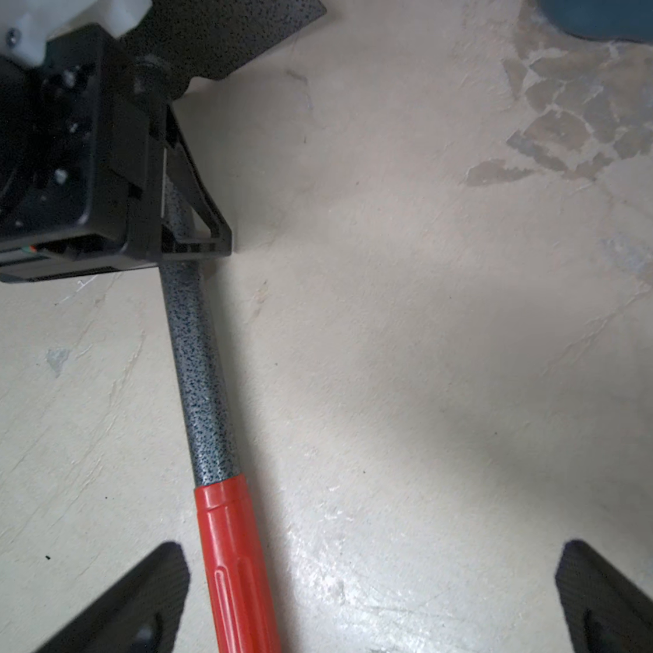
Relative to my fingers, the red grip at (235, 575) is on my left.
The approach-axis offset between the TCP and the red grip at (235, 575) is 0.059 m.
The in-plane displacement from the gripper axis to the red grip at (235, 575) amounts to 0.066 m to the left and 0.087 m down.
